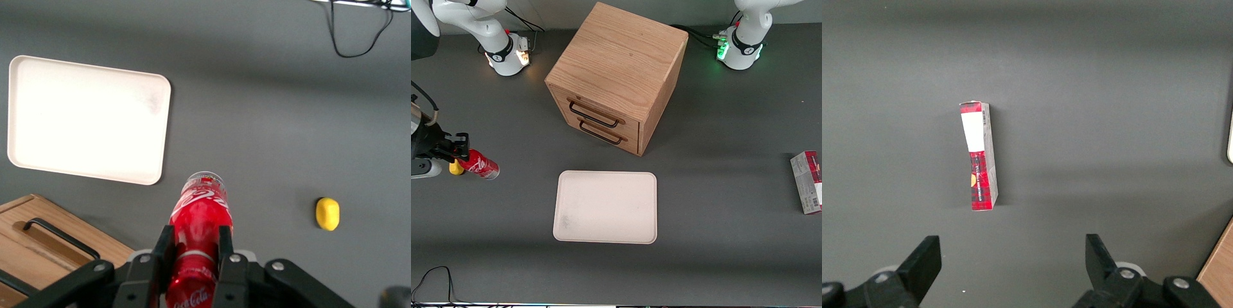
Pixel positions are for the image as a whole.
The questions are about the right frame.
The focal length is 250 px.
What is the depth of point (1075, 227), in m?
0.571
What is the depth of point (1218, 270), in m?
0.545
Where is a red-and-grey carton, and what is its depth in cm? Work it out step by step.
Location: (979, 156)
Opposite edges: (973, 100), (986, 210)
Span in the image = sqrt((986 - 973)^2 + (210 - 100)^2) = 111 px
Physical span: about 21.8 cm
Distance from the camera = focal length * physical span / span in the image = 250 * 21.8 / 111 = 49.1 cm
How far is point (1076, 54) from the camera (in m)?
0.491
